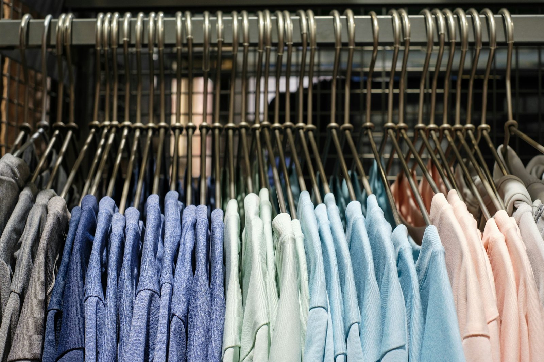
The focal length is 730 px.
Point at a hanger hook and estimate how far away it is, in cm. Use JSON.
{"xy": [488, 65], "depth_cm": 86.8}
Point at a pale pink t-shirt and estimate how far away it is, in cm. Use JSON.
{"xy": [462, 281], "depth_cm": 66.9}
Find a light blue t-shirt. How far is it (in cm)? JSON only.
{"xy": [315, 287], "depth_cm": 66.9}
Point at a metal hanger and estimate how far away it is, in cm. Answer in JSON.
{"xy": [391, 125], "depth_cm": 88.2}
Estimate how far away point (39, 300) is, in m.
0.683
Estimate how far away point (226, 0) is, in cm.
103.1
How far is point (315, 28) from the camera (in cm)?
85.3
